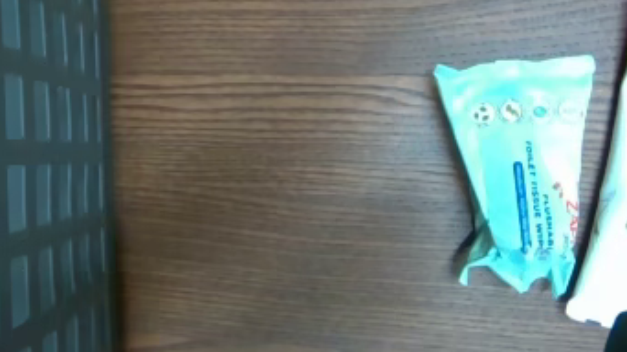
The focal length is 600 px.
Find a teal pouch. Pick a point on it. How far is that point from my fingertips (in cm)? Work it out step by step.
Where the fingertips would meet: at (273, 345), depth: about 9.5 cm
Teal pouch: at (516, 101), depth: about 31.8 cm
Ahead = object depth - fingertip depth = 31.8 - 9.5 = 22.3 cm
Right of the fingertips: about 12.8 cm
Down from the fingertips: about -5.1 cm
Distance = sqrt(ahead^2 + right^2 + down^2) = sqrt(22.3^2 + 12.8^2 + (-5.1)^2) = 26.2 cm
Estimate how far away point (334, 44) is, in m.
0.36
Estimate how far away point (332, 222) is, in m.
0.36
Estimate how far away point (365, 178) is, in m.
0.35
